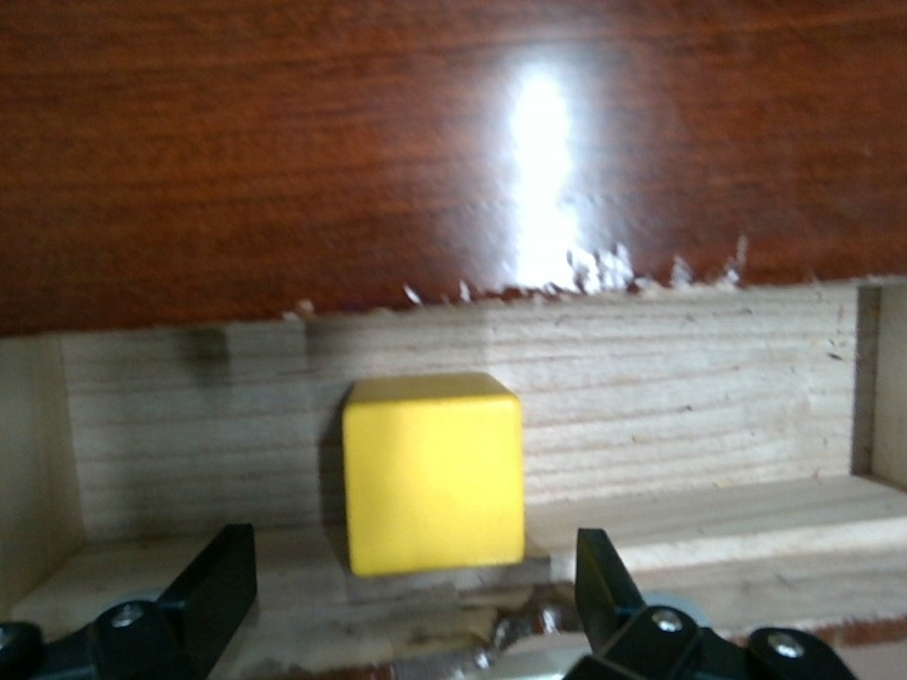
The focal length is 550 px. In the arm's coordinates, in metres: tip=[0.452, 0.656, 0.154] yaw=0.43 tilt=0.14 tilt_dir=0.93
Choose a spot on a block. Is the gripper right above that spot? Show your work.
Block: at (432, 472)
Going straight down, the gripper lands at: (420, 541)
Gap right in the picture ≈ 0.003 m
Gap up in the picture ≈ 0.024 m
Picture right, in the arm's axes = (cos(yaw), sin(yaw)) = (cos(0.43), sin(0.43)) = (0.909, 0.417)
Picture up, in the arm's axes = (-sin(yaw), cos(yaw)) = (-0.417, 0.909)
Move = gap right * picture right + gap up * picture up = 0.003 * (0.909, 0.417) + 0.024 * (-0.417, 0.909) = (-0.007, 0.023) m
Target = tip + move = (0.452, 0.656) + (-0.007, 0.023) = (0.445, 0.679) m
Length of the move = sqrt((-0.007)^2 + 0.023^2) = 0.024 m
Lined up (within 0.02 m)? 0.024 >= 0.02, so no
